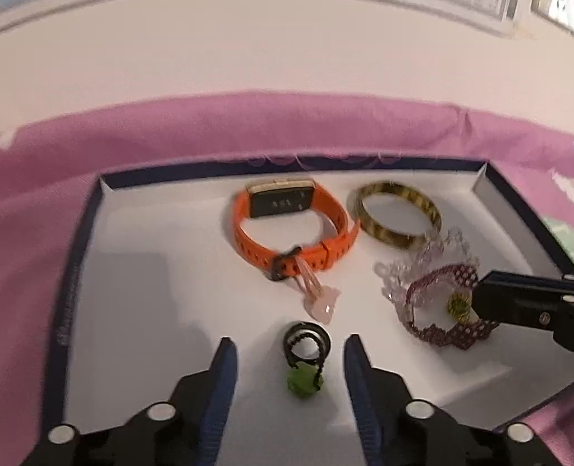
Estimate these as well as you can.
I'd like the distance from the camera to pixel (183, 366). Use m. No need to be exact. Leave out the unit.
0.14
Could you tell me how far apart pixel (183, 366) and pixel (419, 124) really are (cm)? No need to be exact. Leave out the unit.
29
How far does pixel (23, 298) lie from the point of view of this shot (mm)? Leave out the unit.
155
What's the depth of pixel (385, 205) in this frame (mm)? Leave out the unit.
237
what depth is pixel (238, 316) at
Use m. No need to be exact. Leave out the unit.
0.16
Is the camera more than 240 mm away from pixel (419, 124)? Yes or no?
yes
